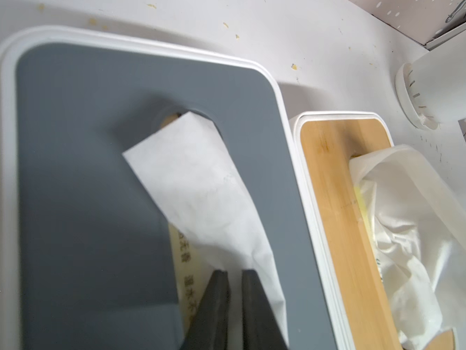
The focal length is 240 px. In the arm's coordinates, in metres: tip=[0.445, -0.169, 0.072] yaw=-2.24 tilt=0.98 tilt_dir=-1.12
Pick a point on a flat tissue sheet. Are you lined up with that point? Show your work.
Flat tissue sheet: at (195, 192)
Where the gripper would land if lowered vertically: (236, 279)
Gap right in the image ≈ -0.020 m
Gap up in the image ≈ 0.032 m
Image right, in the arm's axes = (cos(yaw), sin(yaw)) = (cos(-2.24), sin(-2.24)) = (-0.620, -0.784)
Image up, in the arm's axes = (-sin(yaw), cos(yaw)) = (0.784, -0.620)
Move = gap right × image right + gap up × image up = -0.020 × (-0.620, -0.784) + 0.032 × (0.784, -0.620) = (0.037, -0.004) m
New position = tip + move = (0.445, -0.169) + (0.037, -0.004) = (0.482, -0.173) m
Length of the move = √(0.037² + (-0.004)²) = 0.037 m
Lined up (within 0.02 m)? 0.037 ≥ 0.02, so no
